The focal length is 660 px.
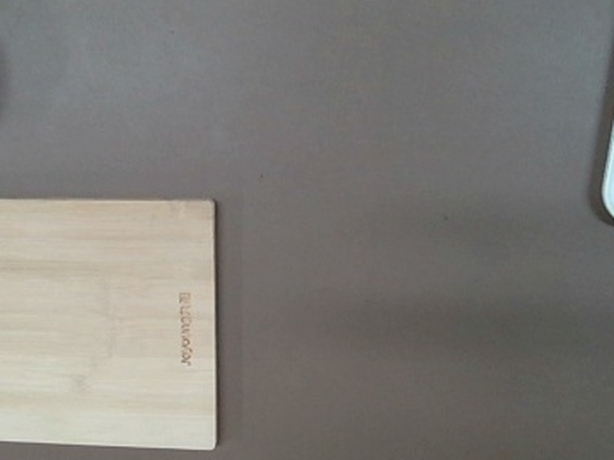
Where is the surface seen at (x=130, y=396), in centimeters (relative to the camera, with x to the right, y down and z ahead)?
(-16.7, 15.7, 60.7)

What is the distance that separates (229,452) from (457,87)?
395 mm

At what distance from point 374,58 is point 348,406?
1.037ft

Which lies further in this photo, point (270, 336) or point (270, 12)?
point (270, 336)

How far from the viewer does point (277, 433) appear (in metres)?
0.627

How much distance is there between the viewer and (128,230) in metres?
0.581

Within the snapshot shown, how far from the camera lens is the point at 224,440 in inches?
24.64

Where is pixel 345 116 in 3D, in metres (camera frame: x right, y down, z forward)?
(0.032, -0.098, 0.584)

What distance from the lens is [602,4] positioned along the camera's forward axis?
57.8 cm

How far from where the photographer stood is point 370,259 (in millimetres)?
604

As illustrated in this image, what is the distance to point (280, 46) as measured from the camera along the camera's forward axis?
0.572 meters

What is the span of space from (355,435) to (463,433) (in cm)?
10.0

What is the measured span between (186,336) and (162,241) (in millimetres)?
91

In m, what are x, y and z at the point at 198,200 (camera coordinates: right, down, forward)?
(-0.096, -0.026, 0.581)

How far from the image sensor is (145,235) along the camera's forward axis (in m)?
0.582

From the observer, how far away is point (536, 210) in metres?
0.602

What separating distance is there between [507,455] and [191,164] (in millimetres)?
400

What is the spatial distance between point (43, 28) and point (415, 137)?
0.339 meters

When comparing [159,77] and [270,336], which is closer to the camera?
[159,77]

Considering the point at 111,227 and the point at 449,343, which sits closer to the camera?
the point at 111,227

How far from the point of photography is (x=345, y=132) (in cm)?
58.6
